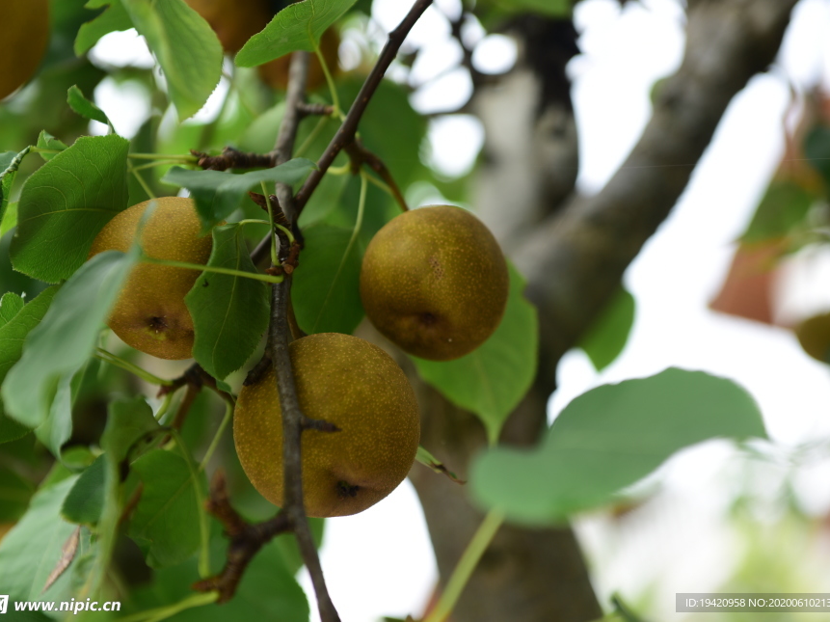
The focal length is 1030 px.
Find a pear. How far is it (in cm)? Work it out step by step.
Position in the image: (345, 405)
Edge pixels: (247, 473), (409, 383)
Span in the image = sqrt((409 - 247)**2 + (473 - 383)**2) = 185 px
Real span ~ 6.7 cm
Distance from the camera = focal length * real span / span in the image = 1030 * 6.7 / 185 = 37.3 cm
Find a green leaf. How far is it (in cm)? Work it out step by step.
Position in the image: (612, 443)
Edge pixels: (479, 499), (742, 389)
Span in the image = sqrt((742 - 479)**2 + (499 - 389)**2) = 285 px
Real span ~ 8.2 cm
Distance from the camera = focal length * real span / span in the image = 1030 * 8.2 / 285 = 29.6 cm
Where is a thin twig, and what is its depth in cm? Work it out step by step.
Position in the image: (376, 166)
Edge pixels: (350, 144), (407, 209)
Span in the image = sqrt((407 - 350)**2 + (209 - 144)**2) = 86 px
Real span ~ 4.0 cm
Distance from the camera = focal length * real span / span in the image = 1030 * 4.0 / 86 = 47.9 cm
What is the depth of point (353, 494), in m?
0.379
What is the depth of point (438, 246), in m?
0.435
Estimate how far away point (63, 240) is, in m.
0.421
